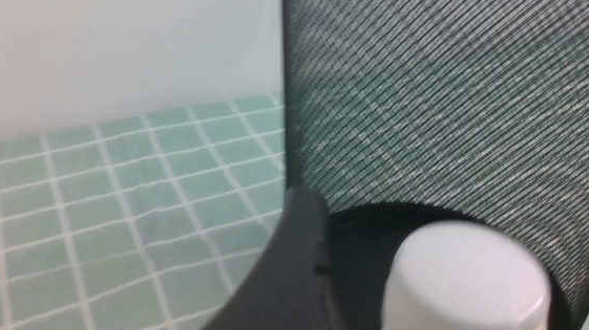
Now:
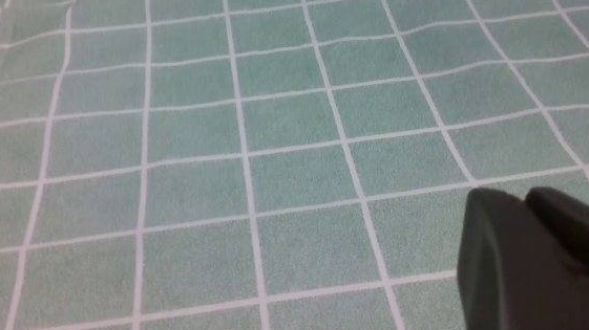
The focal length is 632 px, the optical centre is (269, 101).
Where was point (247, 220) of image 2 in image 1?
out of view
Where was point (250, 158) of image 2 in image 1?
out of view
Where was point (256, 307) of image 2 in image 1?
out of view
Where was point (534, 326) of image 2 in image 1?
on the gripper
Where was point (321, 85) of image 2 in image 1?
out of view
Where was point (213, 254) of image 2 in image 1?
out of view
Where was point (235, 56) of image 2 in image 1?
out of view
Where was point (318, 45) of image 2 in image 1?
out of view
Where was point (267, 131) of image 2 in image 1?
out of view
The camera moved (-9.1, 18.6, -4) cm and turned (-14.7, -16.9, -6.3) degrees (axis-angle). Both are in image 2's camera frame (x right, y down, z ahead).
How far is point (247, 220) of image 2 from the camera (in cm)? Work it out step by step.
Match in image 1: out of view, so can't triangulate
Estimated depth: about 26.8 cm
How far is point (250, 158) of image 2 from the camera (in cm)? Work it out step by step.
Match in image 1: out of view, so can't triangulate
Estimated depth: about 29.4 cm
